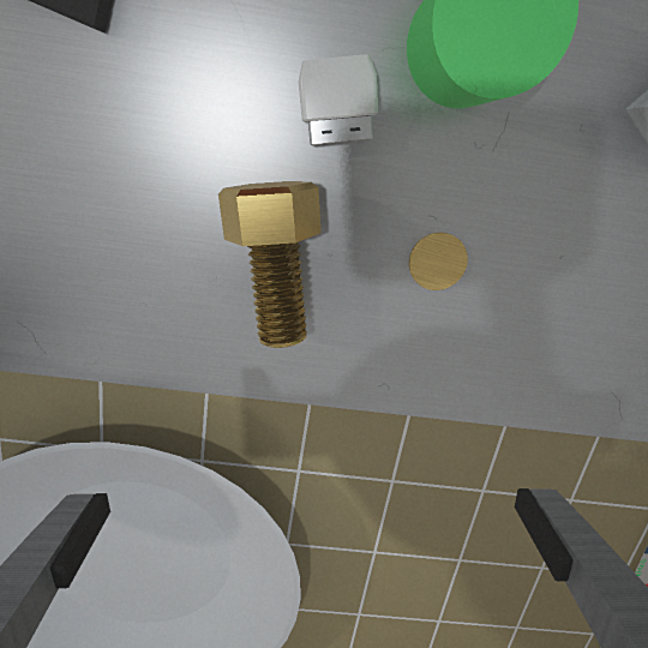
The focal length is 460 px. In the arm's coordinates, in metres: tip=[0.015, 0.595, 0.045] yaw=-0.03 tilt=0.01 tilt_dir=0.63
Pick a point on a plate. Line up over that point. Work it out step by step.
Plate: pixel (144, 559)
Where the gripper would land: (311, 315)
Offset right in the picture ≈ -0.087 m
Offset up in the picture ≈ -0.135 m
Picture right, in the arm's axes = (cos(yaw), sin(yaw)) = (cos(-0.03), sin(-0.03)) = (1.000, -0.030)
Picture up, in the arm's axes = (-sin(yaw), cos(yaw)) = (0.030, 1.000)
Move = offset right × picture right + offset up × picture up = -0.087 × (1.000, -0.030) + (-0.135) × (0.030, 1.000) = (-0.091, -0.132) m
Goal = tip + move = (0.015, 0.595) + (-0.091, -0.132) = (-0.076, 0.463) m
Length of the move = √((-0.091)² + (-0.132)²) = 0.160 m
Lined up before the move (within 0.02 m)? 0.160 ≥ 0.02, so no
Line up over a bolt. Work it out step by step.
Bolt: pixel (279, 262)
Where the gripper would land: (311, 315)
Offset right in the picture ≈ -0.012 m
Offset up in the picture ≈ 0.029 m
Picture right, in the arm's axes = (cos(yaw), sin(yaw)) = (cos(-0.03), sin(-0.03)) = (1.000, -0.030)
Picture up, in the arm's axes = (-sin(yaw), cos(yaw)) = (0.030, 1.000)
Move = offset right × picture right + offset up × picture up = -0.012 × (1.000, -0.030) + 0.029 × (0.030, 1.000) = (-0.011, 0.029) m
Goal = tip + move = (0.015, 0.595) + (-0.011, 0.029) = (0.004, 0.624) m
Length of the move = √((-0.011)² + 0.029²) = 0.031 m
Lined up before the move (within 0.02 m)? 0.031 ≥ 0.02, so no
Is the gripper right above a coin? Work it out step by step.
Coin: pixel (438, 261)
Where the gripper would land: (311, 315)
Offset right in the picture ≈ 0.052 m
Offset up in the picture ≈ 0.025 m
Picture right, in the arm's axes = (cos(yaw), sin(yaw)) = (cos(-0.03), sin(-0.03)) = (1.000, -0.030)
Picture up, in the arm's axes = (-sin(yaw), cos(yaw)) = (0.030, 1.000)
Move = offset right × picture right + offset up × picture up = 0.052 × (1.000, -0.030) + 0.025 × (0.030, 1.000) = (0.053, 0.023) m
Goal = tip + move = (0.015, 0.595) + (0.053, 0.023) = (0.068, 0.618) m
Length of the move = √(0.053² + 0.023²) = 0.058 m
Lined up (within 0.02 m)? 0.058 ≥ 0.02, so no
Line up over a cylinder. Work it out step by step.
Cylinder: pixel (486, 47)
Where the gripper would land: (311, 315)
Offset right in the picture ≈ 0.050 m
Offset up in the picture ≈ 0.095 m
Picture right, in the arm's axes = (cos(yaw), sin(yaw)) = (cos(-0.03), sin(-0.03)) = (1.000, -0.030)
Picture up, in the arm's axes = (-sin(yaw), cos(yaw)) = (0.030, 1.000)
Move = offset right × picture right + offset up × picture up = 0.050 × (1.000, -0.030) + 0.095 × (0.030, 1.000) = (0.053, 0.093) m
Goal = tip + move = (0.015, 0.595) + (0.053, 0.093) = (0.068, 0.688) m
Length of the move = √(0.053² + 0.093²) = 0.107 m
Lined up before the move (within 0.02 m)? 0.107 ≥ 0.02, so no
